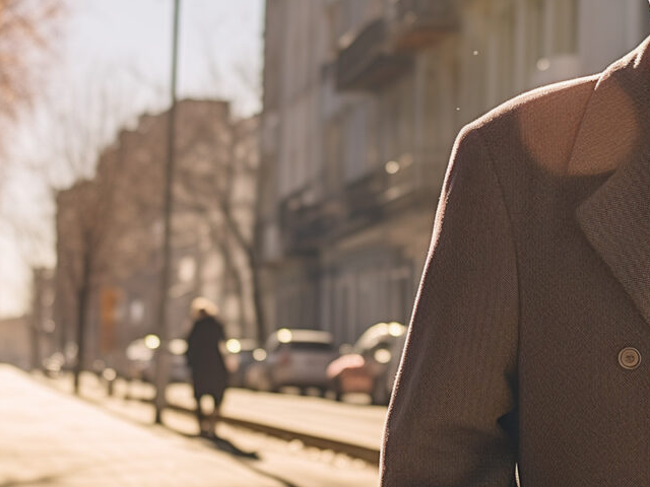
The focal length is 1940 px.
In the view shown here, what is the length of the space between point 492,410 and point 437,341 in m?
0.12

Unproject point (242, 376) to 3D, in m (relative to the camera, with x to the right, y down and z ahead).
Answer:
(-2.25, 3.64, 53.32)

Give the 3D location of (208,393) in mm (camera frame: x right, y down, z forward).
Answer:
(-1424, 1837, 24013)

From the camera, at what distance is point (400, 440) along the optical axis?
267 centimetres

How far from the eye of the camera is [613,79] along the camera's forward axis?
9.44 ft

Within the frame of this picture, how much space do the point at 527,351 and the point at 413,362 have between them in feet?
0.53

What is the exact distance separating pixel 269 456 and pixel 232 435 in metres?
5.84

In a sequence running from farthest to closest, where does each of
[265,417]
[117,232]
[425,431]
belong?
[117,232]
[265,417]
[425,431]

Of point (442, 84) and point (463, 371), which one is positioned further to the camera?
point (442, 84)

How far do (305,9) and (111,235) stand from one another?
15.7 meters

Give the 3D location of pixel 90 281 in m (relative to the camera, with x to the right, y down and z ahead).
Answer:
(-9.51, 1.54, 79.54)

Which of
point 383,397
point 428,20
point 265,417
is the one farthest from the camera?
point 428,20

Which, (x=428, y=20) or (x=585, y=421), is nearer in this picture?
(x=585, y=421)

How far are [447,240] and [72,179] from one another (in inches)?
2661

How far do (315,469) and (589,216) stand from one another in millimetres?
14498

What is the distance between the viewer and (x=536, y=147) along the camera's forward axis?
2.79m

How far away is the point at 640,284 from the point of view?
8.63ft

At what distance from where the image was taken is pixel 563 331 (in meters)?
2.68

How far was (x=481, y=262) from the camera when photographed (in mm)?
2716

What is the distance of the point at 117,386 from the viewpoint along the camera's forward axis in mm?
68200

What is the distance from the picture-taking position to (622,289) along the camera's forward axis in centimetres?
266

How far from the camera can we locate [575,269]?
270cm

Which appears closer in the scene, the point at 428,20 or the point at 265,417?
the point at 265,417
